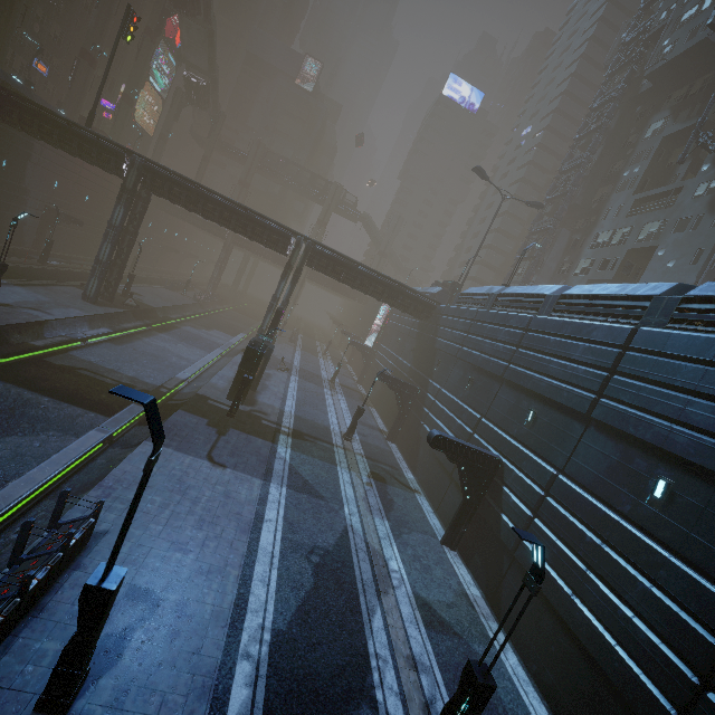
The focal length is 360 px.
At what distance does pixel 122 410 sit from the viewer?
16531 mm

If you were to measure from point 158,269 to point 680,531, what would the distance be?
7701 centimetres

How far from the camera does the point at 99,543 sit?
933 cm

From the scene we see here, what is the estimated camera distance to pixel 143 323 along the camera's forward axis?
3128cm

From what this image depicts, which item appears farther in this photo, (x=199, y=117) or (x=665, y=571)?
(x=199, y=117)

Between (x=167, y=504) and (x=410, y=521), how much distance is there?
11.2m

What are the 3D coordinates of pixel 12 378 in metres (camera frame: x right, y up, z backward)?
(-15.89, -0.95, -16.48)

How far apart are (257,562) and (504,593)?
9461mm

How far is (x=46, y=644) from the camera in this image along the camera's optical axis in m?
6.86

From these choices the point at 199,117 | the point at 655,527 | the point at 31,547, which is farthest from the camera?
the point at 199,117

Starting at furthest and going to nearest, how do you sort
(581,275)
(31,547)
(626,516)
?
(581,275) > (626,516) > (31,547)

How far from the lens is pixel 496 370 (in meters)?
19.6

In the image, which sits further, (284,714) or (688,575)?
(688,575)

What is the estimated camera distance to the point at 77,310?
25.9 metres

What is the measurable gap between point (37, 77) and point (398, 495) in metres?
63.0

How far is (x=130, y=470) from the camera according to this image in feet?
40.7

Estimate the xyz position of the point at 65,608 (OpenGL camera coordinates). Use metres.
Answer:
(-6.19, -5.31, -7.57)

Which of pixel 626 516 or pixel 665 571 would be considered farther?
pixel 626 516

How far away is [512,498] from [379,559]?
602 cm

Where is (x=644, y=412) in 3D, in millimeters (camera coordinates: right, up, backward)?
(9205, -1776, -11484)

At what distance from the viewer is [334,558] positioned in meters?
12.7

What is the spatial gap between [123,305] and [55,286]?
4873 millimetres

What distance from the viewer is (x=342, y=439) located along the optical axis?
2448 cm
